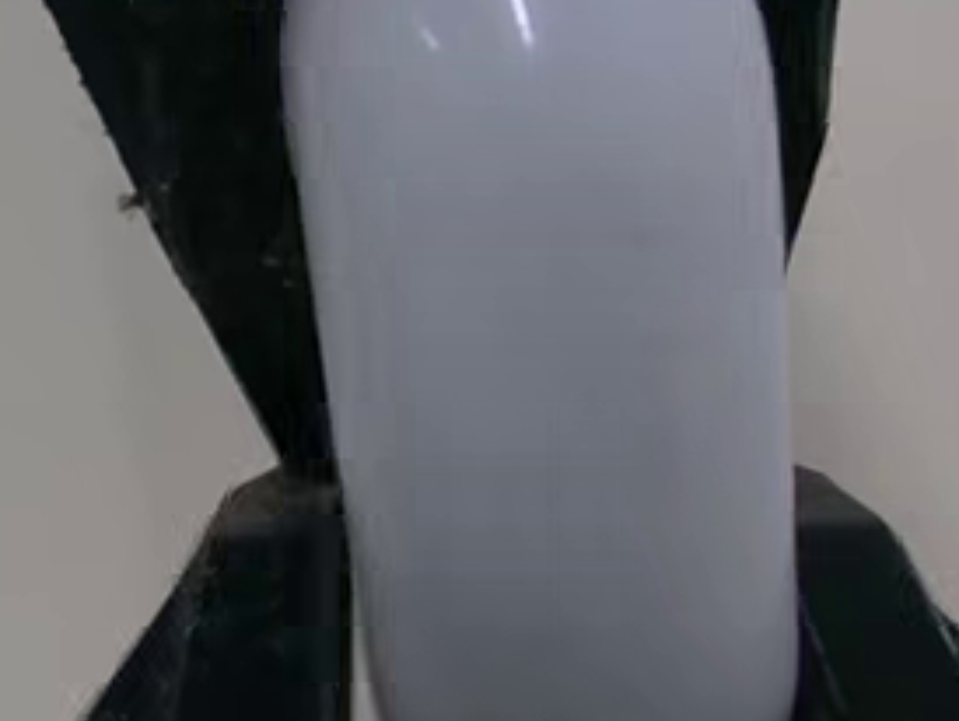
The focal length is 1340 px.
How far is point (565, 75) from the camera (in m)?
0.060
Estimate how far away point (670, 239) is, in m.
0.062
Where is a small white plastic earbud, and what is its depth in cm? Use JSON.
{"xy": [530, 99], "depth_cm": 6.0}
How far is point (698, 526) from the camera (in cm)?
6.3
